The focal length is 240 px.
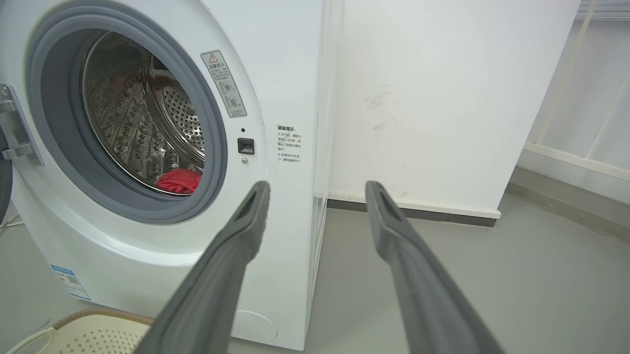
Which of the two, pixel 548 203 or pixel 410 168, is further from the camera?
pixel 548 203

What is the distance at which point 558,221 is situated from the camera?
102.8cm

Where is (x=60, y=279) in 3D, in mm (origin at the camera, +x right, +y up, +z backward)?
(-612, -252, -555)

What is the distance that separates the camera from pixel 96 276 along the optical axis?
516 mm

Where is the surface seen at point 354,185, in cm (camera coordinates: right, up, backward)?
(17.0, -4.1, -100.0)

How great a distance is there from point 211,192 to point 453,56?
809mm

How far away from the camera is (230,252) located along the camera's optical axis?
7.6 centimetres

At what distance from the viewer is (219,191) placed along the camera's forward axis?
0.383 meters

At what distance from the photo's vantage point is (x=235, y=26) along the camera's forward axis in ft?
0.841

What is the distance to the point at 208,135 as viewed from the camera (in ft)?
1.097

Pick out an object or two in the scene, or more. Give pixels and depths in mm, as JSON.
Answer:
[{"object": "white wall", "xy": [443, 98], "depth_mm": 806}]

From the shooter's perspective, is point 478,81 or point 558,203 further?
point 558,203

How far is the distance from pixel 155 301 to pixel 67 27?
0.524 m

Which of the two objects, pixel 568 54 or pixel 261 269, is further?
pixel 568 54

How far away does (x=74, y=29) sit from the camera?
30.3cm

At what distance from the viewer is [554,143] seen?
1181 millimetres

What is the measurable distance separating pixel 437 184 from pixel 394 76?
438mm

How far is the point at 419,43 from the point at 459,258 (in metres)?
0.726
